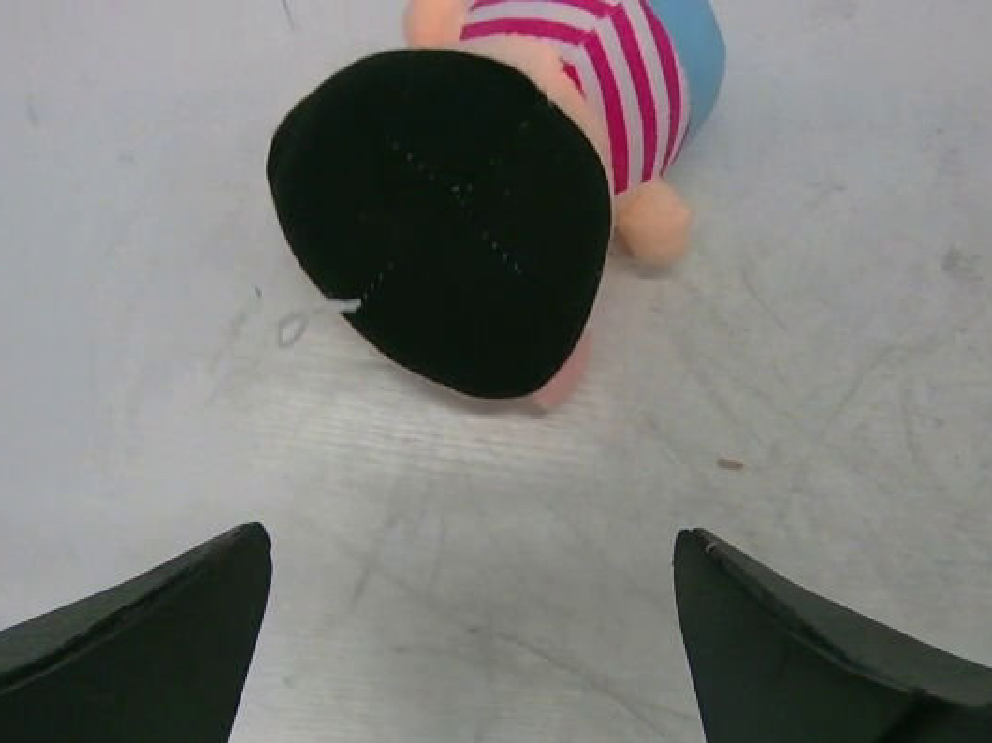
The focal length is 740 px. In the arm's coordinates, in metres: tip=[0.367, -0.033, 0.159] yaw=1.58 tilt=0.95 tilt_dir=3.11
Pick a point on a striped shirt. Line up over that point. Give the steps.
Striped shirt: at (618, 55)
Going straight down, the gripper lands at: (473, 523)
Gap right in the image ≈ 0.043 m
Gap up in the image ≈ 0.147 m
Image right, in the arm's axes = (cos(yaw), sin(yaw)) = (cos(1.58), sin(1.58)) = (-0.009, 1.000)
Image up, in the arm's axes = (-sin(yaw), cos(yaw)) = (-1.000, -0.009)
Move = gap right × image right + gap up × image up = 0.043 × (-0.009, 1.000) + 0.147 × (-1.000, -0.009) = (-0.147, 0.042) m
Target = tip + move = (0.367, -0.033) + (-0.147, 0.042) = (0.220, 0.009) m
Distance to move = √((-0.147)² + 0.042²) = 0.153 m
Lined up already (within 0.02 m)? 0.153 ≥ 0.02, so no
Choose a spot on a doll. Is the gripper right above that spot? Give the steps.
Doll: at (455, 178)
Going straight down, the gripper lands at: (473, 523)
Gap right in the image ≈ -0.006 m
Gap up in the image ≈ 0.097 m
Image right, in the arm's axes = (cos(yaw), sin(yaw)) = (cos(1.58), sin(1.58)) = (-0.009, 1.000)
Image up, in the arm's axes = (-sin(yaw), cos(yaw)) = (-1.000, -0.009)
Move = gap right × image right + gap up × image up = -0.006 × (-0.009, 1.000) + 0.097 × (-1.000, -0.009) = (-0.097, -0.007) m
Target = tip + move = (0.367, -0.033) + (-0.097, -0.007) = (0.270, -0.040) m
Distance to move = √((-0.097)² + (-0.007)²) = 0.097 m
Lined up (within 0.02 m)? 0.097 ≥ 0.02, so no
